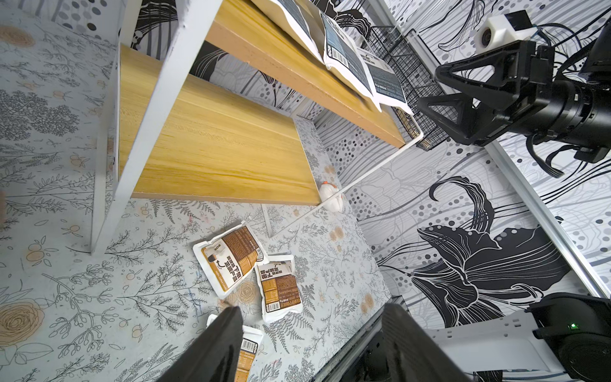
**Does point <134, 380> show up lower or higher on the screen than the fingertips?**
lower

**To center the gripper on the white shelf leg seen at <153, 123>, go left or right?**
left

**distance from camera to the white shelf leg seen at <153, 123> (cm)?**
14.2

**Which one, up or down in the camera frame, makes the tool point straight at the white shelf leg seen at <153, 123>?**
up

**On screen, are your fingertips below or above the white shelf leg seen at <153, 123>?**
below

